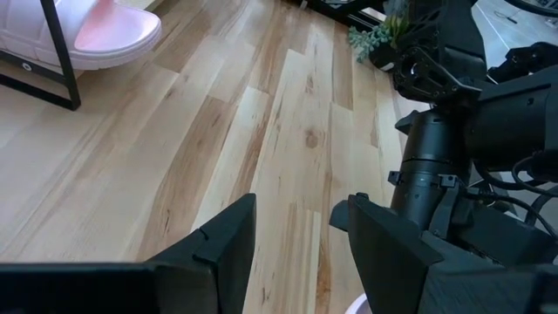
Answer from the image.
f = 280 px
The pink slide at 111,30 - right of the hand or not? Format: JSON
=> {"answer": false}
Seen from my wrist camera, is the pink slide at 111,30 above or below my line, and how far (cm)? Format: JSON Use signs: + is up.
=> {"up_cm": 8.1}
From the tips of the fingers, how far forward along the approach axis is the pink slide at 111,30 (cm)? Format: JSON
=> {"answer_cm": 21.2}
